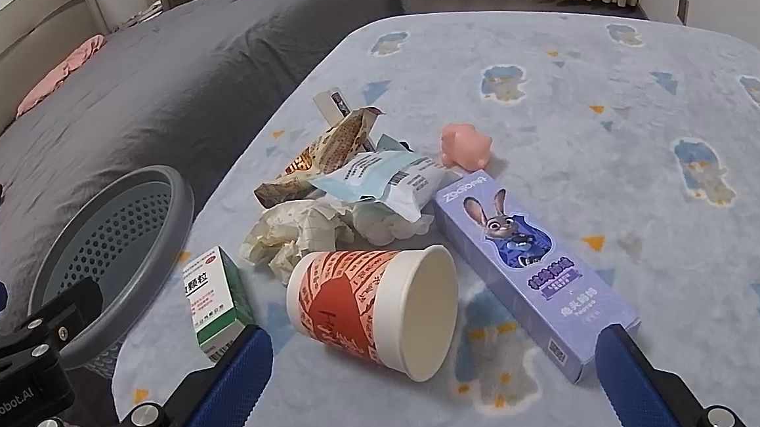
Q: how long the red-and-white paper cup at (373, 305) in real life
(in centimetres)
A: 9.6 cm.
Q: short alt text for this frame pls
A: Cluttered table beside a bed
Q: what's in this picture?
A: A robot gripper's view of a table with a patterned blue cover, holding a paper cup, boxes, wrappers and crumpled tissues, with a grey basket and a bed alongside.
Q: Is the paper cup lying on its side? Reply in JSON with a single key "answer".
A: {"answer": "yes"}
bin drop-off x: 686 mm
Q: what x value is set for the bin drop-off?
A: The bin drop-off x is set to 686 mm.
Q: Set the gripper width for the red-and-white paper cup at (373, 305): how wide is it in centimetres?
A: 5.8 cm.
